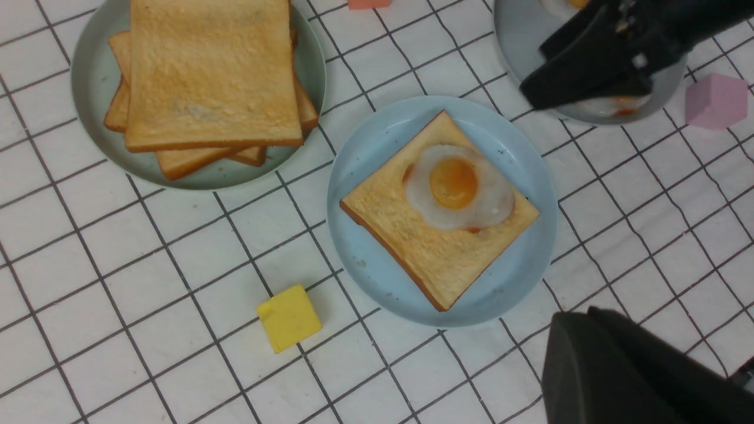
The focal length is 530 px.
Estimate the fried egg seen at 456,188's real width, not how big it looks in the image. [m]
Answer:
around 0.078 m
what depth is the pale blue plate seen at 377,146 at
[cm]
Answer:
around 43.9 cm
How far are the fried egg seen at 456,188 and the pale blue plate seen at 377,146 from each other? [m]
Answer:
around 0.075 m
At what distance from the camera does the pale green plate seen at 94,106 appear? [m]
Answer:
around 0.406 m
